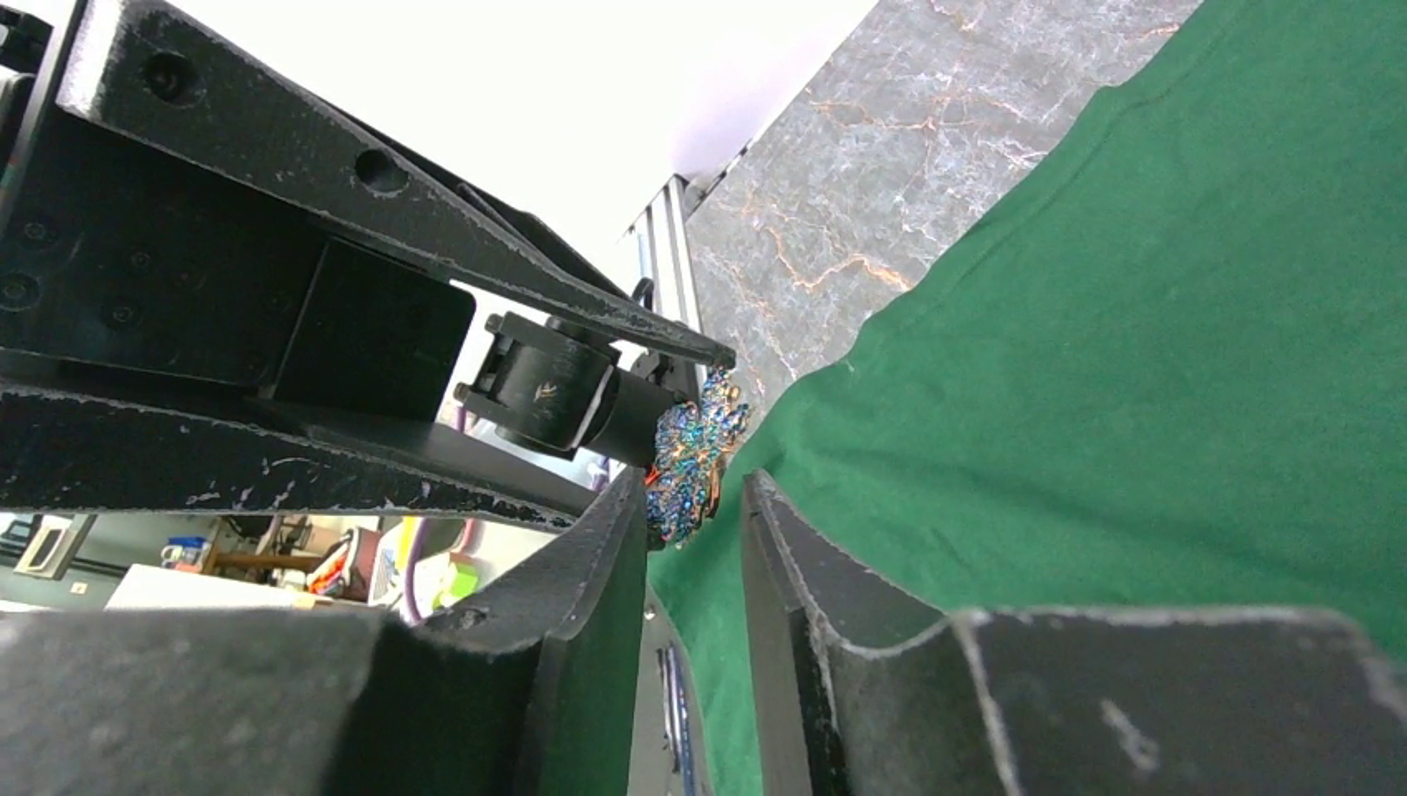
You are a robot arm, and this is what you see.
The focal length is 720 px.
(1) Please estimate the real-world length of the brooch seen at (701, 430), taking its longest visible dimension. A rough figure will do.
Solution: 4 centimeters.
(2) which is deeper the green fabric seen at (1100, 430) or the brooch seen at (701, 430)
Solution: The green fabric.
